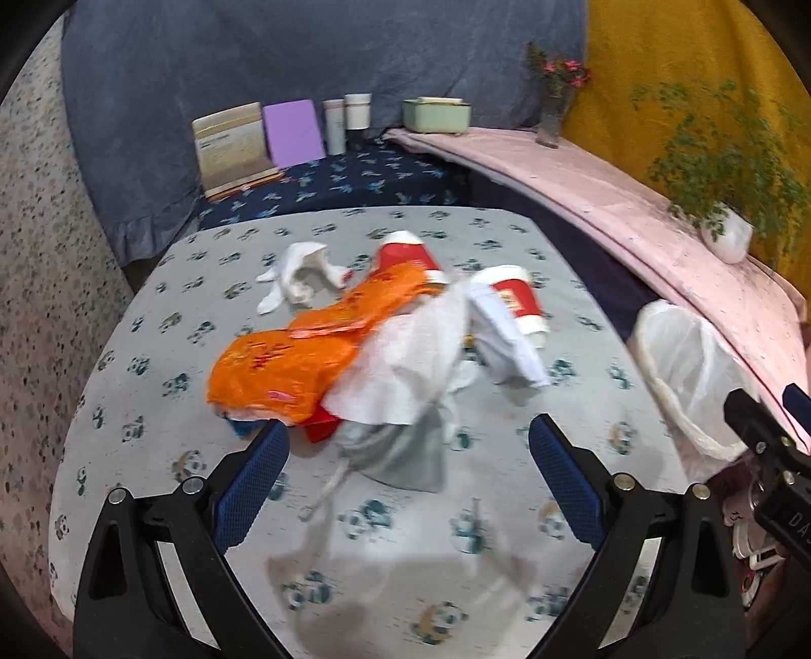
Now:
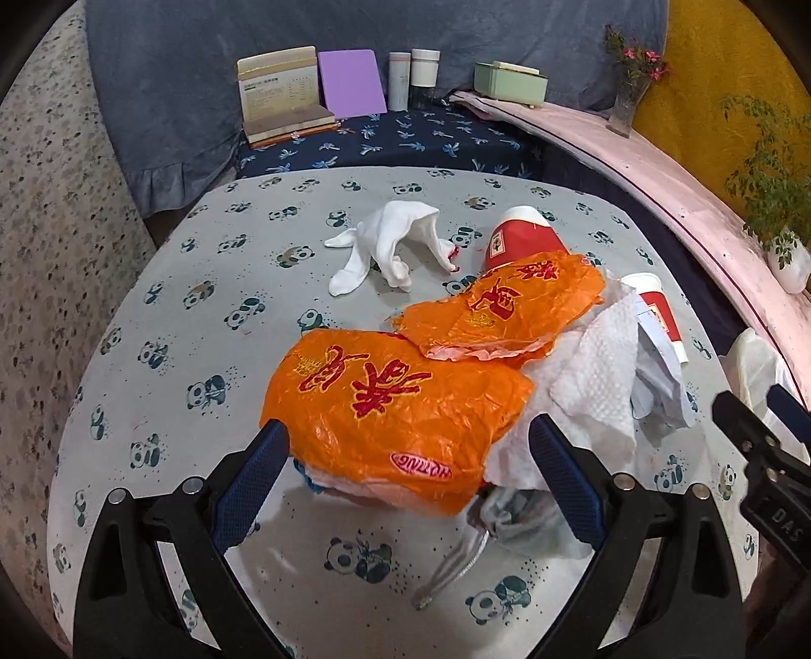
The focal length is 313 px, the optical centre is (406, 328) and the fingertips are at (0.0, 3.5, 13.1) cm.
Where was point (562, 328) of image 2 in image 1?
[385, 311]
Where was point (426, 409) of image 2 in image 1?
[284, 363]
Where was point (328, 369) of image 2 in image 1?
[243, 353]
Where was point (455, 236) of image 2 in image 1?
[353, 263]
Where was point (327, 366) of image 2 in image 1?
[243, 352]
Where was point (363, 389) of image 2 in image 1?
[257, 359]
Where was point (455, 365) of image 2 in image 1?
[308, 339]
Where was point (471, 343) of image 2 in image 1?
[318, 326]
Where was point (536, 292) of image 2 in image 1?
[375, 291]
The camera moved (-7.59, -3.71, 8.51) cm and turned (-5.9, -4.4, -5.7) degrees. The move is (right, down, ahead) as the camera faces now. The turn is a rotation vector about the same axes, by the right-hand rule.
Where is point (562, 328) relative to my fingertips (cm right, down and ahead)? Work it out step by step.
In image 1: (385, 311)
Lens distortion: too large to triangulate
Depth by eye ≈ 14.8 cm
Right of the camera ≈ 8.1 cm
Down from the camera ≈ 0.0 cm
Offset = (right, down, depth) − fingertips = (8.1, 0.0, 14.8) − (0.0, 3.5, 13.1) = (8.1, -3.5, 1.7) cm
Between the fingers? no
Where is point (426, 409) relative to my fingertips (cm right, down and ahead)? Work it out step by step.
In image 1: (284, 363)
Lens distortion: too large to triangulate
Depth by eye ≈ 12.2 cm
Right of the camera = (x − centre x) × depth / focal length = (426 − 406) × 12.2 / 313 = 0.8 cm
Down from the camera = (y − centre y) × depth / focal length = (409 − 328) × 12.2 / 313 = 3.2 cm
Offset = (right, down, depth) − fingertips = (0.8, 3.2, 12.2) − (0.0, 3.5, 13.1) = (0.8, -0.3, -0.9) cm
Between the fingers? yes
